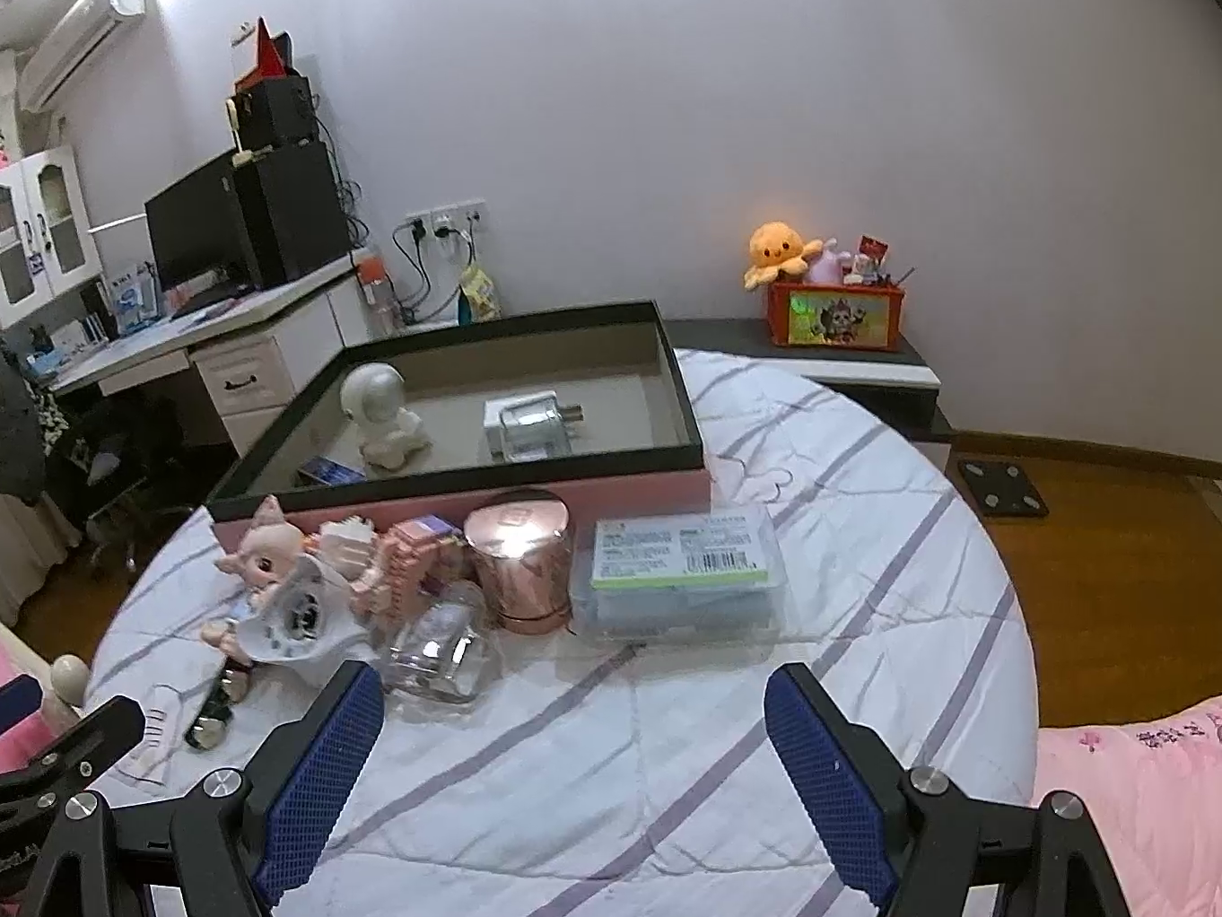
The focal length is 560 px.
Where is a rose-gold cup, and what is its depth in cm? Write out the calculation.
Position in the image: (519, 537)
Endpoints: (506, 493), (551, 630)
Apparent size = sqrt((551 - 506)^2 + (630 - 493)^2) = 144 px
True size ≈ 6.4 cm
Distance = focal length * true size / apparent size = 560 * 6.4 / 144 = 24.9 cm
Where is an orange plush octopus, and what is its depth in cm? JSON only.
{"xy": [778, 250], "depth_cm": 110.0}
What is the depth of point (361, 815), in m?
0.18
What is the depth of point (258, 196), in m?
1.04
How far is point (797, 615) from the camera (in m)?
0.23
